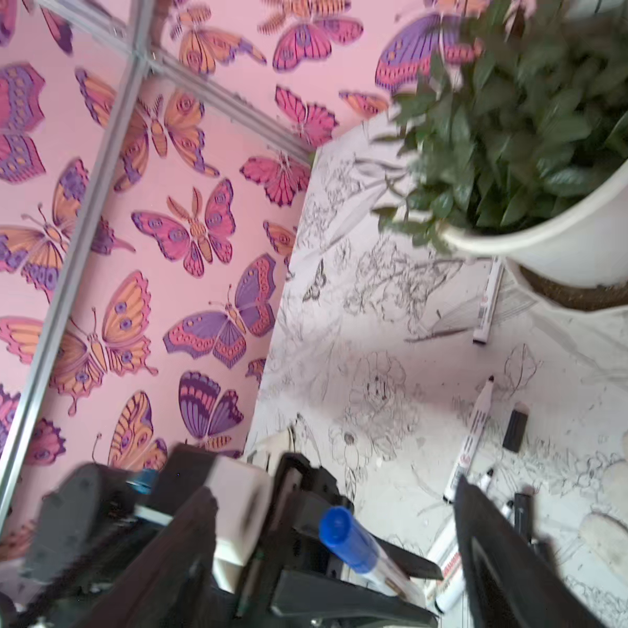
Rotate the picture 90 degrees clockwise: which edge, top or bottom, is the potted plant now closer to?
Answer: bottom
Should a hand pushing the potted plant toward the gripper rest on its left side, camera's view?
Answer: no
